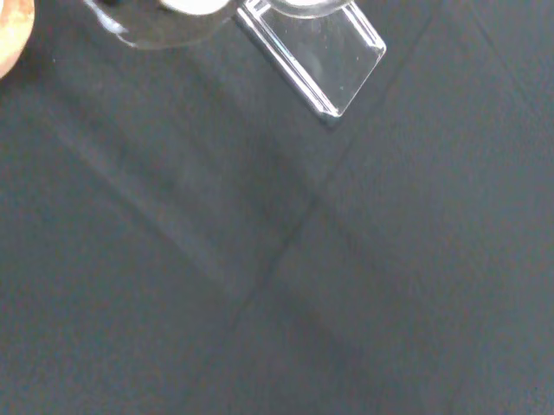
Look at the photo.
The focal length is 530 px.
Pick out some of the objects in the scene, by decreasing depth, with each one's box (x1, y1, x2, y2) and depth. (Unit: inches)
1. clear plastic tray: [236, 0, 386, 123], 16.6 in
2. brown wooden bowl: [0, 0, 35, 79], 10.3 in

